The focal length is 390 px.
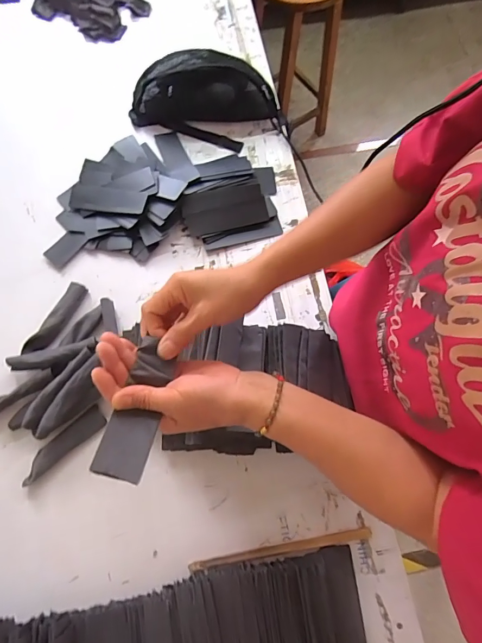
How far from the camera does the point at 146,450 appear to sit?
351mm

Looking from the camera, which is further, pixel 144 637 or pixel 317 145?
pixel 317 145

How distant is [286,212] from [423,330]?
49.6cm

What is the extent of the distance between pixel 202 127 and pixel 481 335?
73.9 centimetres

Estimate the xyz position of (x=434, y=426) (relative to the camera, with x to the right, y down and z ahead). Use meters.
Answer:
(0.153, 0.083, 0.309)

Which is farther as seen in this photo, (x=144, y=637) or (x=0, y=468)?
(x=0, y=468)

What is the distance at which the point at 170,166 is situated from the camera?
0.76 meters

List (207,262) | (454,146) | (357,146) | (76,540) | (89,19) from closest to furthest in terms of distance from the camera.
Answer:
(454,146), (76,540), (207,262), (89,19), (357,146)

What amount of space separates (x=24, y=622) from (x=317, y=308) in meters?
0.64

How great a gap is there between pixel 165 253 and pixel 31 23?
68.3 cm

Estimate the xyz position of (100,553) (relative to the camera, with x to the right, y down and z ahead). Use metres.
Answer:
(-0.210, 0.345, 0.583)

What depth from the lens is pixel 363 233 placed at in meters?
0.41

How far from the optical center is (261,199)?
29.05 inches

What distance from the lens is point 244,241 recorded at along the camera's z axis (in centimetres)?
73.3

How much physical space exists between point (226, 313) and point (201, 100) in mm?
595

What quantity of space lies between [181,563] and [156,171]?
666 millimetres

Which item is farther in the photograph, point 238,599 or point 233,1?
point 233,1

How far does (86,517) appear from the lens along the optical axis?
1.944 ft

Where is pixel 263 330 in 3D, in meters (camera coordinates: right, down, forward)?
(0.034, 0.013, 0.586)

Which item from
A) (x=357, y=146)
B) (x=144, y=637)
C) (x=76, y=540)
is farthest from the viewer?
(x=357, y=146)

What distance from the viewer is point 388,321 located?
0.38 m

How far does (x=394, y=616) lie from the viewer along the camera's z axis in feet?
1.83

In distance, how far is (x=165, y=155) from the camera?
30.79 inches
